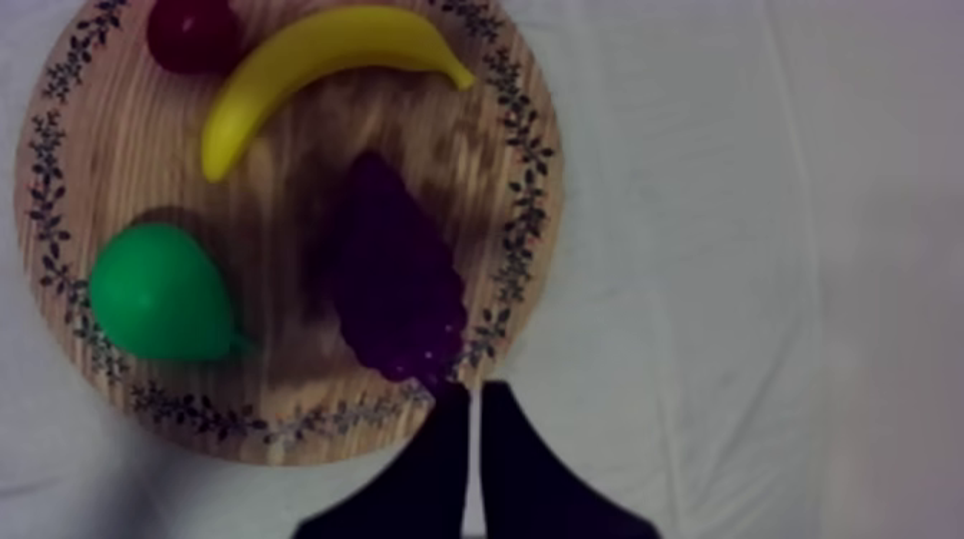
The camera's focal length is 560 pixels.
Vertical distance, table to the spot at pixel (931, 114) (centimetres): 10.9
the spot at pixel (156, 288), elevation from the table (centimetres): 5.3
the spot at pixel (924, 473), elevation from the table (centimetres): 10.7
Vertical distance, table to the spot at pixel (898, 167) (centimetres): 7.4
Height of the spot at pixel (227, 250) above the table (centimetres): 0.0
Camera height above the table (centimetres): 29.2
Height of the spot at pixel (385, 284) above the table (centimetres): 4.4
